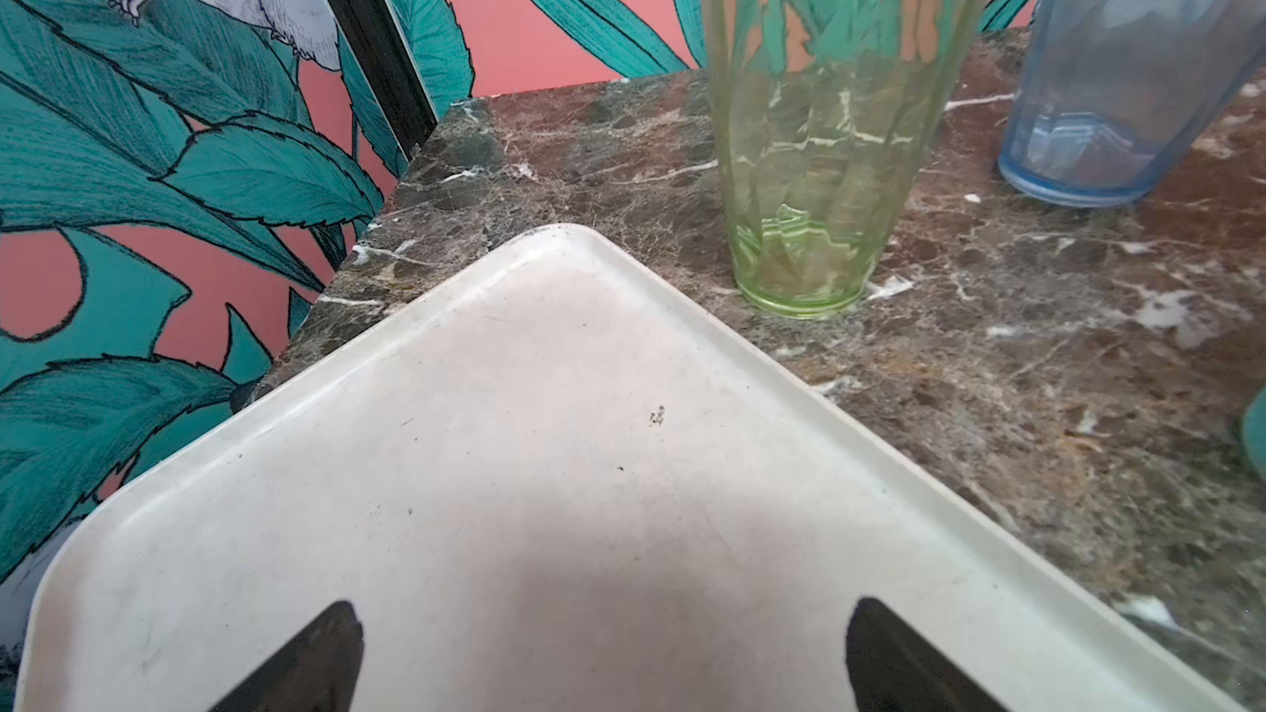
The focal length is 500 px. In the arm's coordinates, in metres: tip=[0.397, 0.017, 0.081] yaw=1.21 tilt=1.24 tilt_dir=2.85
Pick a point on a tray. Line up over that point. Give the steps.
Tray: at (601, 524)
Spot straight below the gripper: (643, 705)
Gap right in the picture: about -0.012 m
Gap up in the picture: about 0.051 m
Picture right, in the arm's axes = (cos(yaw), sin(yaw)) = (cos(1.21), sin(1.21)) = (0.353, 0.936)
Picture up, in the arm's axes = (-sin(yaw), cos(yaw)) = (-0.936, 0.353)
Move = gap right * picture right + gap up * picture up = -0.012 * (0.353, 0.936) + 0.051 * (-0.936, 0.353) = (-0.052, 0.007) m
New position = tip + move = (0.397, 0.017) + (-0.052, 0.007) = (0.345, 0.024) m
Distance to move = sqrt((-0.052)^2 + 0.007^2) = 0.052 m
Lined up before moving (within 0.02 m)? 0.052 >= 0.02, so no
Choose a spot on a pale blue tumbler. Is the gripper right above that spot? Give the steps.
Pale blue tumbler: at (1175, 0)
Spot straight below the gripper: (643, 705)
Gap right in the picture: about 0.202 m
Gap up in the picture: about 0.161 m
Picture right, in the arm's axes = (cos(yaw), sin(yaw)) = (cos(1.21), sin(1.21)) = (0.353, 0.936)
Picture up, in the arm's axes = (-sin(yaw), cos(yaw)) = (-0.936, 0.353)
Move = gap right * picture right + gap up * picture up = 0.202 * (0.353, 0.936) + 0.161 * (-0.936, 0.353) = (-0.079, 0.246) m
New position = tip + move = (0.397, 0.017) + (-0.079, 0.246) = (0.318, 0.263) m
Distance to move = sqrt((-0.079)^2 + 0.246^2) = 0.258 m
Lined up (within 0.02 m)? 0.258 >= 0.02, so no
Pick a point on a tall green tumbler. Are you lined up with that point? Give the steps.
Tall green tumbler: at (842, 3)
Spot straight below the gripper: (643, 705)
Gap right in the picture: about 0.075 m
Gap up in the picture: about 0.116 m
Picture right, in the arm's axes = (cos(yaw), sin(yaw)) = (cos(1.21), sin(1.21)) = (0.353, 0.936)
Picture up, in the arm's axes = (-sin(yaw), cos(yaw)) = (-0.936, 0.353)
Move = gap right * picture right + gap up * picture up = 0.075 * (0.353, 0.936) + 0.116 * (-0.936, 0.353) = (-0.082, 0.111) m
New position = tip + move = (0.397, 0.017) + (-0.082, 0.111) = (0.315, 0.128) m
Distance to move = sqrt((-0.082)^2 + 0.111^2) = 0.138 m
Lined up (within 0.02 m)? 0.138 >= 0.02, so no
